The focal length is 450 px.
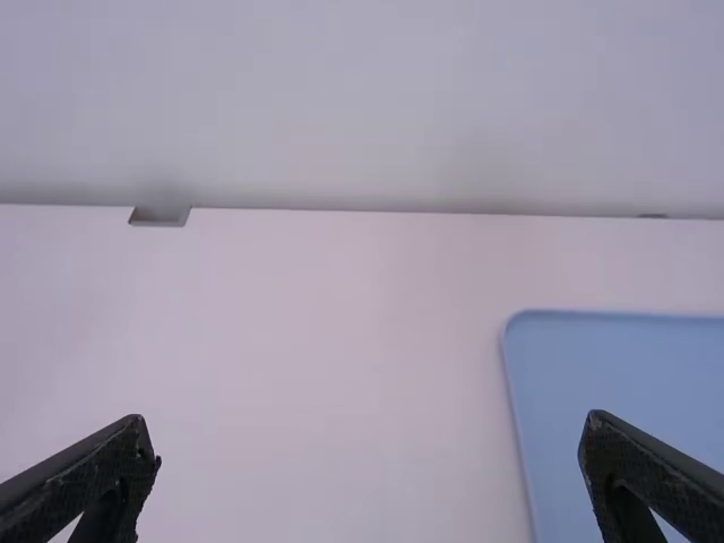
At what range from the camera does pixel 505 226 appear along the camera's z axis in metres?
0.496

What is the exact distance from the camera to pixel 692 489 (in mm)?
63

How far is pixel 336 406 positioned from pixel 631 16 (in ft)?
1.346

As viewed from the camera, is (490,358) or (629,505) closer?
(629,505)

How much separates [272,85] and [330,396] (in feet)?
0.965

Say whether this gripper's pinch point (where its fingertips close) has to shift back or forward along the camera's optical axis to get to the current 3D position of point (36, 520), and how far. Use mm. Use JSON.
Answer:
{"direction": "back", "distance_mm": 31}

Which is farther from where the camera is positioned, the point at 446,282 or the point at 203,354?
the point at 446,282

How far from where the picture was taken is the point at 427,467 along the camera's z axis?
332 millimetres

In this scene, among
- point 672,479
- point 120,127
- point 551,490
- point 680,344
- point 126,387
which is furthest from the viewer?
point 120,127

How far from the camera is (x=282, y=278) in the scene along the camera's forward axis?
0.444m

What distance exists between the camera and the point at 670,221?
505mm

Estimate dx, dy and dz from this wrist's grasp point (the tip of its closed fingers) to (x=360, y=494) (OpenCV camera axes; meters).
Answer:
(-0.003, 0.123, 0.225)

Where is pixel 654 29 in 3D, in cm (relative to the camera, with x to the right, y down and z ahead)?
(25.1, -21.3, 37.9)

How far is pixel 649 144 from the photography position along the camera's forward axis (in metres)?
0.462

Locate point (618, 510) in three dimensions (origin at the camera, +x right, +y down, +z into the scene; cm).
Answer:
(4.7, 4.4, 8.2)

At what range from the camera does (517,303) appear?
0.429 metres

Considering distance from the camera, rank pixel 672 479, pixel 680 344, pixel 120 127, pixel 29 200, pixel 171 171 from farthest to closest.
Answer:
pixel 29 200, pixel 171 171, pixel 120 127, pixel 680 344, pixel 672 479

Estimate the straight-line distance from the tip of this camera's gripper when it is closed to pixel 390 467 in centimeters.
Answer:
26.1

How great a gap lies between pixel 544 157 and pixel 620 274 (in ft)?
0.478

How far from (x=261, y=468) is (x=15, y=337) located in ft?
0.860

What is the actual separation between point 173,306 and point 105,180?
20.4 cm

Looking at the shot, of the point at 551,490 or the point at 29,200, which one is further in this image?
the point at 29,200

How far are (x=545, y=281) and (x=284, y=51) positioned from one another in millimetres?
333

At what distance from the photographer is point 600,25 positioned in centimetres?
37.7

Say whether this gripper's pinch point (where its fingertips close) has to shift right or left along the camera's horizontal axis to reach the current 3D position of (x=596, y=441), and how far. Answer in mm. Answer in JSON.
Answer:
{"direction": "right", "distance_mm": 46}

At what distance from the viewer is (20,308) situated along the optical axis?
0.416 metres

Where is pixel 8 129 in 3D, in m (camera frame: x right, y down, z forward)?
(-0.374, -0.155, 0.463)
